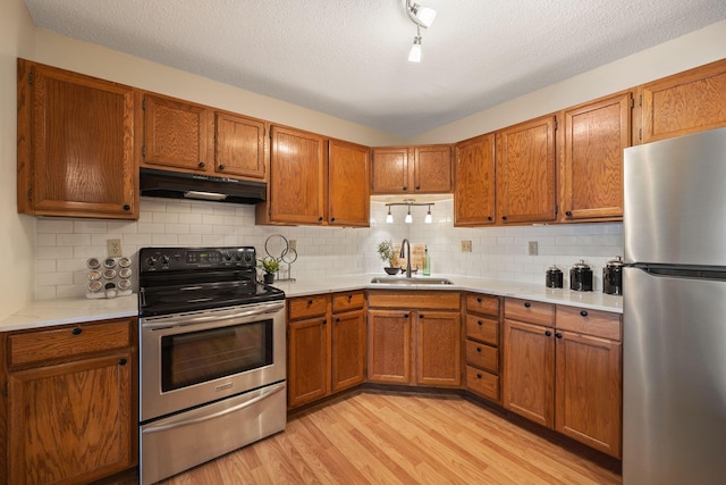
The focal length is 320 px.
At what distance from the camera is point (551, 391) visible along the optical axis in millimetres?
2027

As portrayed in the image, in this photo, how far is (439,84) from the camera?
257 cm

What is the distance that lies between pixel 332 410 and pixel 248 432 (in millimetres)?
663

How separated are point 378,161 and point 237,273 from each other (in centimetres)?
166

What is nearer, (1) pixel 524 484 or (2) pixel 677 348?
(2) pixel 677 348

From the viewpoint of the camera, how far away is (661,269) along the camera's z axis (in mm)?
1468

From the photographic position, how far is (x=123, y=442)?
1.66m

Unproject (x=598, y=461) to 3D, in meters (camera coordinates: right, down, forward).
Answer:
(1.38, 1.29, 1.86)

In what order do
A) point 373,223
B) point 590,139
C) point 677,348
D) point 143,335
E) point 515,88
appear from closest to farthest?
1. point 677,348
2. point 143,335
3. point 590,139
4. point 515,88
5. point 373,223

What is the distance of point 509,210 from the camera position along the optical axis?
8.27 ft

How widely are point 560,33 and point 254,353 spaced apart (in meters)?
2.79

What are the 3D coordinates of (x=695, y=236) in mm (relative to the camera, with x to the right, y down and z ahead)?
(1400, -24, 1327)

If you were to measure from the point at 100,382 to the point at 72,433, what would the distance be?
0.81 ft

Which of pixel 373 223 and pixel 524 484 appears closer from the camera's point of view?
pixel 524 484

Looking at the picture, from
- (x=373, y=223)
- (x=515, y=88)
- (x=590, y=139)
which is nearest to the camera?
(x=590, y=139)

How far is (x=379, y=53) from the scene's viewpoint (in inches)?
84.7

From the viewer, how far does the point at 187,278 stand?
2.36 meters

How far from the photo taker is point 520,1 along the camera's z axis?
66.3 inches

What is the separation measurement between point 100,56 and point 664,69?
12.1ft

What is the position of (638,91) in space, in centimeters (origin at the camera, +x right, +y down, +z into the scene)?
(165, -90, 189)

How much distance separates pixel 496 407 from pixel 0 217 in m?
3.21

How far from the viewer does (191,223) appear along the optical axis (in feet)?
8.08

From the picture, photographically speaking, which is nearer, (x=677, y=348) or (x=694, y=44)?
(x=677, y=348)
